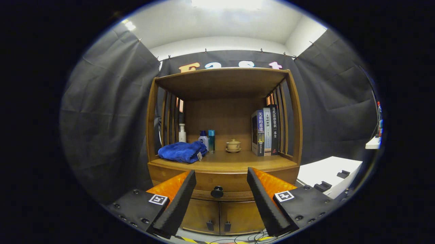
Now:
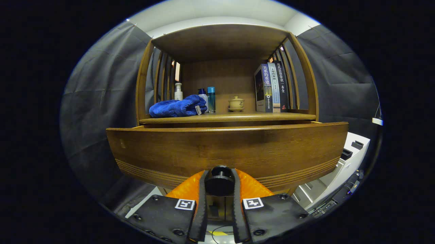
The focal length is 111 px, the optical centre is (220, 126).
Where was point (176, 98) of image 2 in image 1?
[180, 138]
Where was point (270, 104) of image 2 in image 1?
[262, 150]
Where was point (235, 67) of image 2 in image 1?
[234, 107]
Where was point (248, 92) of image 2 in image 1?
[245, 133]
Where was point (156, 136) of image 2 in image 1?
hidden
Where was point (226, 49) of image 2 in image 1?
[226, 92]
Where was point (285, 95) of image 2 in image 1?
[277, 139]
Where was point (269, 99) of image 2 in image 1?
[261, 145]
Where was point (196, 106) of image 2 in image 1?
[198, 153]
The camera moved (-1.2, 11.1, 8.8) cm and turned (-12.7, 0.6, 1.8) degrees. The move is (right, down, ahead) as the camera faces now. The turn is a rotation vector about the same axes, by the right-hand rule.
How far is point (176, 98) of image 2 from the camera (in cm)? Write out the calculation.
In image 1: (180, 138)
Lens distortion: too large to triangulate
Estimated depth ≈ 52.7 cm
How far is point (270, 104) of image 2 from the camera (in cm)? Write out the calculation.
In image 1: (262, 150)
Lens distortion: too large to triangulate
Estimated depth ≈ 42.2 cm
